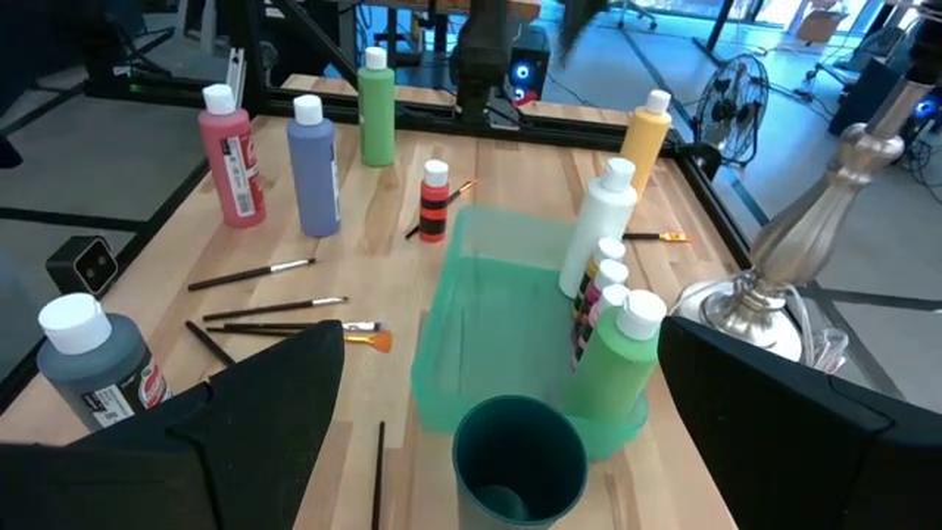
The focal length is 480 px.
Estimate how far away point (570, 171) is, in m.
0.768
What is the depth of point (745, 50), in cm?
415.4
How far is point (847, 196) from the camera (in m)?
0.371
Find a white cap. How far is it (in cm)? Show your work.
Position in the image: (74, 318)
Endpoints: (60, 297), (89, 349)
Apparent size = √((89 - 60)² + (349 - 297)²) = 60 px
Physical size ≈ 3.2 cm
Distance from the camera = focal length × physical size / apparent size = 480 × 3.2 / 60 = 25.6 cm
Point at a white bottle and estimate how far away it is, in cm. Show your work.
Position in the image: (610, 199)
Endpoints: (577, 220), (619, 237)
Apparent size = √((619 - 577)² + (237 - 220)²) = 45 px
Physical size ≈ 4.5 cm
Distance from the camera = focal length × physical size / apparent size = 480 × 4.5 / 45 = 48.0 cm
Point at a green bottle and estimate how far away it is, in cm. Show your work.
Position in the image: (374, 75)
Endpoints: (375, 47), (377, 165)
Apparent size = √((377 - 375)² + (165 - 47)²) = 118 px
Physical size ≈ 16.3 cm
Distance from the camera = focal length × physical size / apparent size = 480 × 16.3 / 118 = 66.3 cm
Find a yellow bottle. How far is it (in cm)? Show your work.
Position in the image: (649, 124)
Endpoints: (625, 136), (660, 149)
Apparent size = √((660 - 625)² + (149 - 136)²) = 37 px
Physical size ≈ 4.9 cm
Distance from the camera = focal length × physical size / apparent size = 480 × 4.9 / 37 = 63.6 cm
